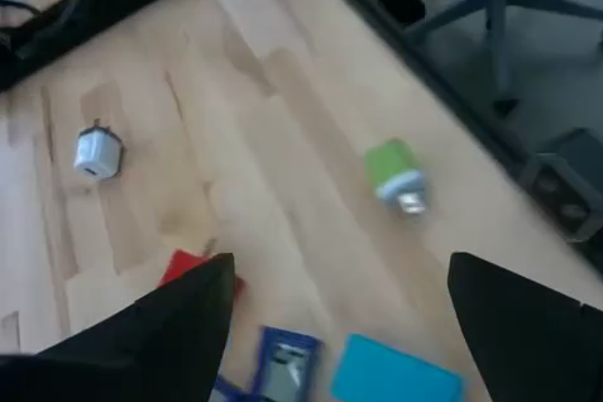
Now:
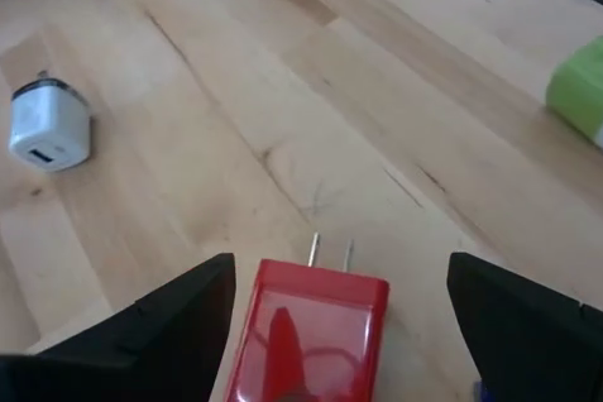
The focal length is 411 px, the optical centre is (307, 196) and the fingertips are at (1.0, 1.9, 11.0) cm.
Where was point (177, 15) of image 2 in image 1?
[184, 80]
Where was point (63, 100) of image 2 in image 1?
[105, 141]
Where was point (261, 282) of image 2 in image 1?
[172, 261]
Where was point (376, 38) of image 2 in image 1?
[293, 112]
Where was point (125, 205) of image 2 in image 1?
[130, 205]
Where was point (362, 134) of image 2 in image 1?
[263, 179]
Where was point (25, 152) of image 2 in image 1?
[82, 169]
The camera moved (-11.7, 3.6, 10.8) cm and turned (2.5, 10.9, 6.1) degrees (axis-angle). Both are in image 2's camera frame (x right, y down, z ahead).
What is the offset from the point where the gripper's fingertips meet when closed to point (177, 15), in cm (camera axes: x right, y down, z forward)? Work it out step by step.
In image 1: (184, 80)
Lens distortion: small
Without the rotation = (184, 80) rotated by (-2.5, -10.9, -6.1) degrees = (83, 109)
Shift in x = 83 - 177 = -94 px
Pixels from centre = 83 - 307 = -224 px
Depth = (focal length · move right - pixels from centre · move ahead) / shift = (411 · (-11.7) - (-224) · 10.8) / (-94) = (-4808.7 - (-2419.2)) / (-94) = -2389.5 / (-94) = 25.4 cm
Right of the camera = (x - centre x) · depth / focal length = (177 - 307) · 25.4 / 411 = -8.0 cm
Down from the camera = (y - centre y) · depth / focal length = (15 - 196) · 25.4 / 411 = -11.2 cm
From the fingertips = (right, down, depth) - fingertips = (-8.0, -11.2, 25.4) - (1.0, 1.9, 11.0) = (-9.0, -13.1, 14.4) cm
Between the fingers? no
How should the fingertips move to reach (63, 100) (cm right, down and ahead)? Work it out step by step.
In image 1: (105, 141)
Lens distortion: small
Without the rotation = (105, 141) rotated by (-2.5, -10.9, -6.1) degrees = (-7, 182)
Shift in y = 182 - 100 = 82 px
Pixels from centre = 182 - 196 = -14 px
Depth = (focal length · move down - pixels from centre · move ahead) / shift = (411 · 3.6 - (-14) · 10.8) / 82 = (1479.6 - (-151.2)) / 82 = 1630.8 / 82 = 19.9 cm
Right of the camera = (x - centre x) · depth / focal length = (63 - 307) · 19.9 / 411 = -11.8 cm
Down from the camera = (y - centre y) · depth / focal length = (100 - 196) · 19.9 / 411 = -4.6 cm
From the fingertips = (right, down, depth) - fingertips = (-11.8, -4.6, 19.9) - (1.0, 1.9, 11.0) = (-12.8, -6.5, 8.9) cm
Between the fingers? no
